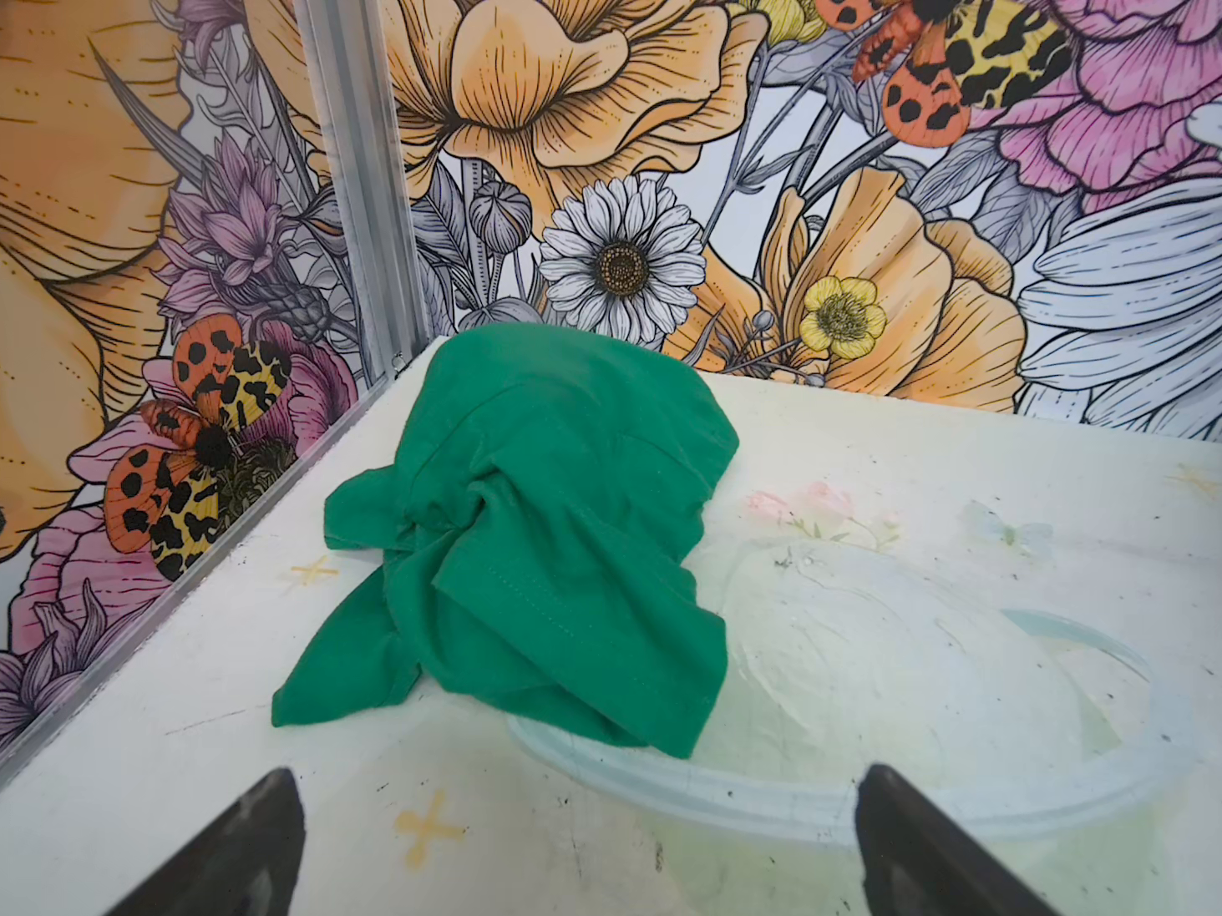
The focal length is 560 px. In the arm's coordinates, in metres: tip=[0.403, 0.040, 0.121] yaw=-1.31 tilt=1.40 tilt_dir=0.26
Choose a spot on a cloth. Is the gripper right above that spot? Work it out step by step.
Cloth: pixel (529, 538)
Spot straight below the gripper: below the picture
Error right in the picture ≈ -0.017 m
Error up in the picture ≈ 0.109 m
Picture right, in the arm's axes = (cos(yaw), sin(yaw)) = (cos(-1.31), sin(-1.31)) = (0.258, -0.966)
Picture up, in the arm's axes = (-sin(yaw), cos(yaw)) = (0.966, 0.258)
Move = error right * picture right + error up * picture up = -0.017 * (0.258, -0.966) + 0.109 * (0.966, 0.258) = (0.101, 0.045) m
Target = tip + move = (0.403, 0.040) + (0.101, 0.045) = (0.504, 0.085) m
Distance to move = sqrt(0.101^2 + 0.045^2) = 0.111 m
Lined up (within 0.02 m)? 0.111 >= 0.02, so no
